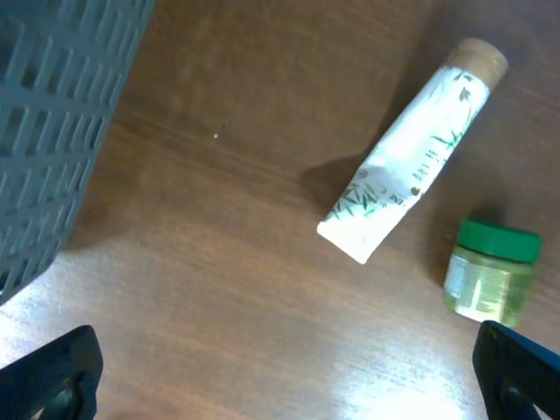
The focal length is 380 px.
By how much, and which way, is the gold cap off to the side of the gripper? My estimate is 0.152 m right.
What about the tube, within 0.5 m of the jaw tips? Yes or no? yes
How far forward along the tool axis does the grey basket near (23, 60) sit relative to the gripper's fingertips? 0.121 m more.
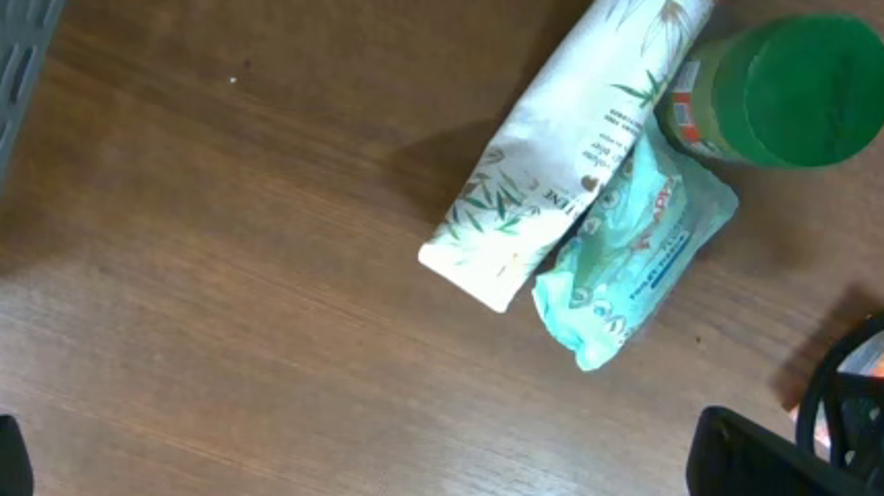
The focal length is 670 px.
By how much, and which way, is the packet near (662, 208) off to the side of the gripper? My estimate is 0.145 m right.
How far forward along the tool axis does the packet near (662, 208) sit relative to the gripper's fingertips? 0.221 m more.
